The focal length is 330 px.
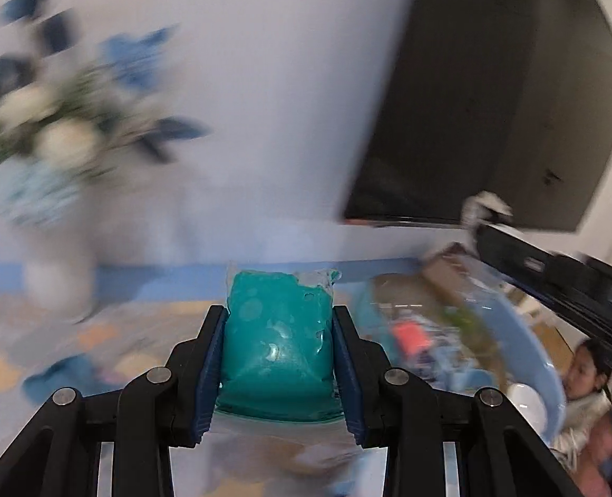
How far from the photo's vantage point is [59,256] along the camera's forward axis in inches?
10.53

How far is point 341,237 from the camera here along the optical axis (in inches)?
21.43

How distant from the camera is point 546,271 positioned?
0.349 ft

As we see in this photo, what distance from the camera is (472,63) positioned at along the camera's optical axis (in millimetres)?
294

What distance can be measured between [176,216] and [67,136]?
0.22 meters

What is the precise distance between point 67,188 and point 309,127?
0.29 m

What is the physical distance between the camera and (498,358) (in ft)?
1.42

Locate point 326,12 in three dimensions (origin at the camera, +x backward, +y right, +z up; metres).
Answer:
(-0.303, 0.029, 0.270)

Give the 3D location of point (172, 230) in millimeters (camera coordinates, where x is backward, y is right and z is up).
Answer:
(-421, -183, 24)

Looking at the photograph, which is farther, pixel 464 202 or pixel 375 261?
pixel 375 261

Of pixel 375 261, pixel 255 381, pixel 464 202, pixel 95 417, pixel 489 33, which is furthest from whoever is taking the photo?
pixel 375 261

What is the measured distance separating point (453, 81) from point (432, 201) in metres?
0.16

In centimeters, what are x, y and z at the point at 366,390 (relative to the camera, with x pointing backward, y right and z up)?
(-7.9, 1.6, -3.7)

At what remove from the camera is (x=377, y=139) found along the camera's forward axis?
0.32m

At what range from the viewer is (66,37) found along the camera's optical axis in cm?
19.8

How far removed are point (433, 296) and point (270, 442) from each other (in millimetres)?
330

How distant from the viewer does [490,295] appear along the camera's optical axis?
506 millimetres

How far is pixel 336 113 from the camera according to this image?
396 millimetres

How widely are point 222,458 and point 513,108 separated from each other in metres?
0.55

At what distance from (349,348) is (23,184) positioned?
276mm

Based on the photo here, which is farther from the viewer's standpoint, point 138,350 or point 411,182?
point 411,182

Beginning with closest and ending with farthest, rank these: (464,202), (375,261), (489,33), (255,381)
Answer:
(255,381), (489,33), (464,202), (375,261)
